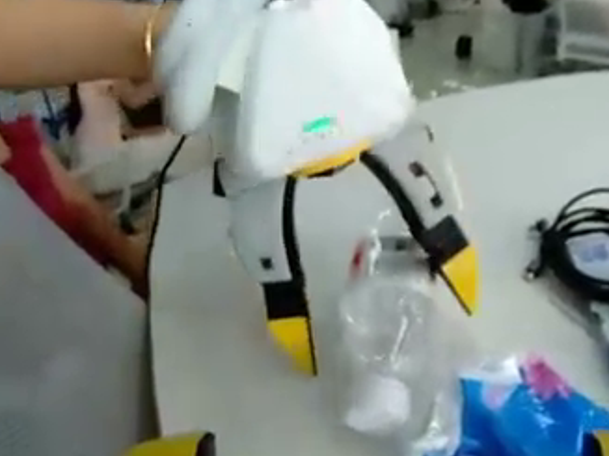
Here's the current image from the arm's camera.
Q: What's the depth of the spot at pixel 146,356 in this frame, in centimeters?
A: The depth is 29.0 cm.
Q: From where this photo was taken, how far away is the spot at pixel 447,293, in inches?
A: Maybe 10.1 in.
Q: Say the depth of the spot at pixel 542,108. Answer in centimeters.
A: Around 53.2 cm.
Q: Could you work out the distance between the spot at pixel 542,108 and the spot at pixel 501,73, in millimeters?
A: Close to 3809 mm.
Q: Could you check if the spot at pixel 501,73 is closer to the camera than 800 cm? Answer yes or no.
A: yes
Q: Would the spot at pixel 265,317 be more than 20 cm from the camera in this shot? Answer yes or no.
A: yes
